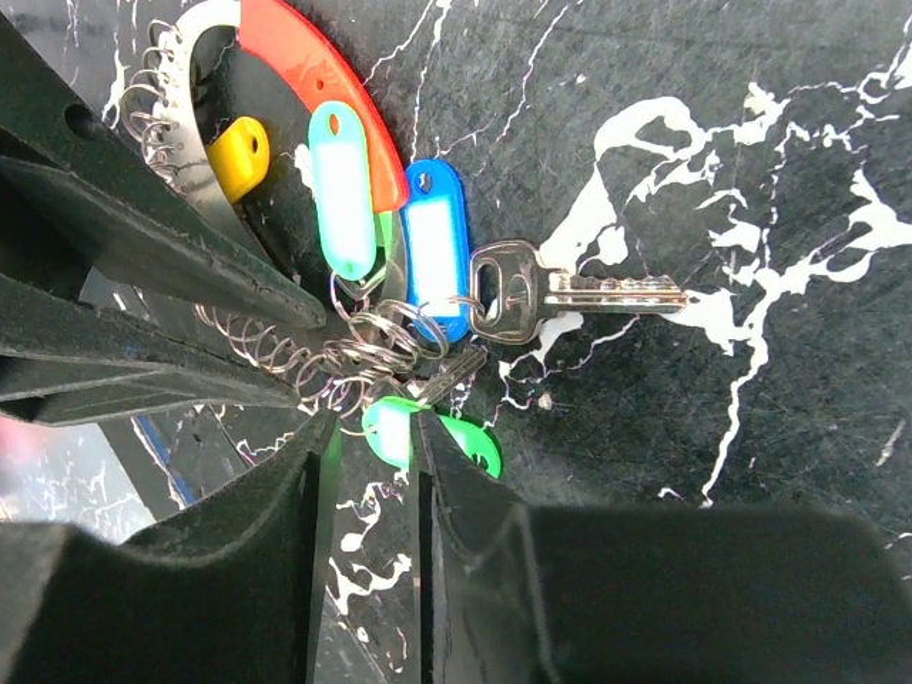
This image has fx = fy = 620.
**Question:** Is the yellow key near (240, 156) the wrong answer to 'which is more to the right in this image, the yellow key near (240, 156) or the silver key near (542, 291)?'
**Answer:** yes

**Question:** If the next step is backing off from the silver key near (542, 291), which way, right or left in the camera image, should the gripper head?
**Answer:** left

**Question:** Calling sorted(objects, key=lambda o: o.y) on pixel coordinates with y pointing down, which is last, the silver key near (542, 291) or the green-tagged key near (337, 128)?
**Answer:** the silver key

